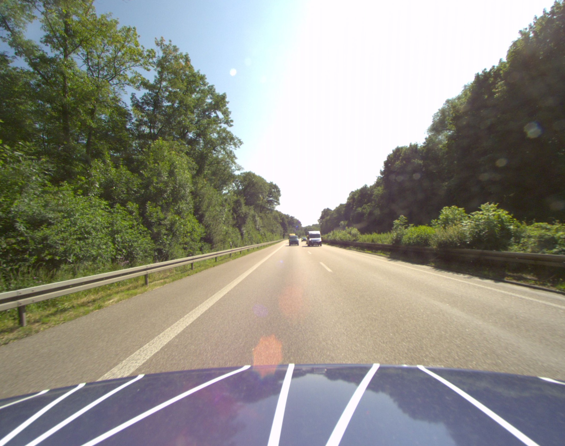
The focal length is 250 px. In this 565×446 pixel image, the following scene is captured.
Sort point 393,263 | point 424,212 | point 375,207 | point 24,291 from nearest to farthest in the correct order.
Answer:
point 24,291
point 393,263
point 424,212
point 375,207

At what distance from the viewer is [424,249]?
12.5 metres

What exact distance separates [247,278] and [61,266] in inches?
238

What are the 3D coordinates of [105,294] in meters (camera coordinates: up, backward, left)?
(-2.19, -7.76, 5.38)

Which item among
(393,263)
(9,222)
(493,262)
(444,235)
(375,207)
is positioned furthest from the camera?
(375,207)

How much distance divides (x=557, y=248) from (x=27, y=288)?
553 inches

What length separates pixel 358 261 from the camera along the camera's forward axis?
49.9ft

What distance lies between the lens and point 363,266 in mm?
12794

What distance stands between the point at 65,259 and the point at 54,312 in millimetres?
1898

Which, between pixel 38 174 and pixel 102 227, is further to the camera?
pixel 102 227

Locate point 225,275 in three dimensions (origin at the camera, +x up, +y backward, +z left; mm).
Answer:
(-2439, -11630, 2647)

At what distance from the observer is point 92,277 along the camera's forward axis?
297 inches

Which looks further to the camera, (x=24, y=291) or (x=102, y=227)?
(x=102, y=227)

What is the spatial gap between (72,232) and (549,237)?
15162mm

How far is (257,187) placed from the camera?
263 feet

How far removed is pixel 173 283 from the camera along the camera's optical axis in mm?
9878

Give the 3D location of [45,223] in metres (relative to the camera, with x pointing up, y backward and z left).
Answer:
(-0.02, -8.05, 7.29)

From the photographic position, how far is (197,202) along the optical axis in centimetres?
2054

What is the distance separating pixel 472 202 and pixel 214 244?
3428 cm

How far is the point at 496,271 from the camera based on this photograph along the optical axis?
8.21 meters

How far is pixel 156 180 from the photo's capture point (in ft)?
50.0

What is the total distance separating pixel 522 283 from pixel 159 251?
601 inches
